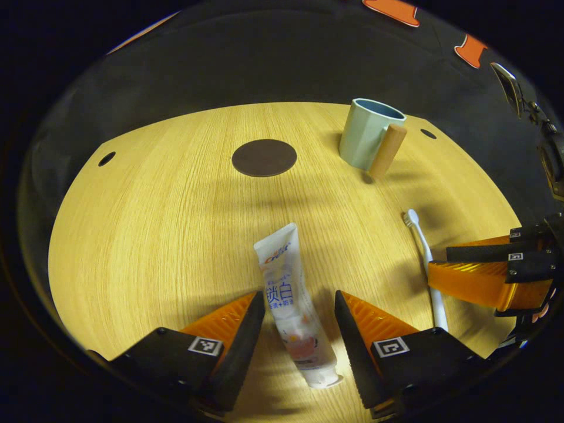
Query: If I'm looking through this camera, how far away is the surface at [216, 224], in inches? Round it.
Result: 8 inches
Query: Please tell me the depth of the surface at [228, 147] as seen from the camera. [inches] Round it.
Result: 12 inches
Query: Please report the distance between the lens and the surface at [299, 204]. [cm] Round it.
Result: 23 centimeters
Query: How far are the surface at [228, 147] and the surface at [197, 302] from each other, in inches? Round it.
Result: 11 inches
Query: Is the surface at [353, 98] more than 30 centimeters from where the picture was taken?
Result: Yes
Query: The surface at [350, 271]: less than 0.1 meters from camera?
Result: No
